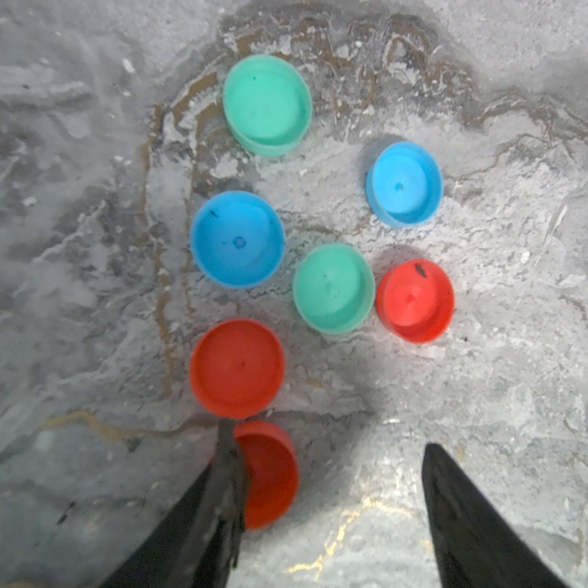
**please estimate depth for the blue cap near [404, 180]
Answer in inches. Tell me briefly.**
Relative to the camera, the blue cap near [404, 180] sits at a depth of 4.6 in.

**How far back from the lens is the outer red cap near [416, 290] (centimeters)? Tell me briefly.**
In camera coordinates, the outer red cap near [416, 290] has a depth of 11.4 cm.

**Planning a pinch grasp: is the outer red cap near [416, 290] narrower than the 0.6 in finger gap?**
no

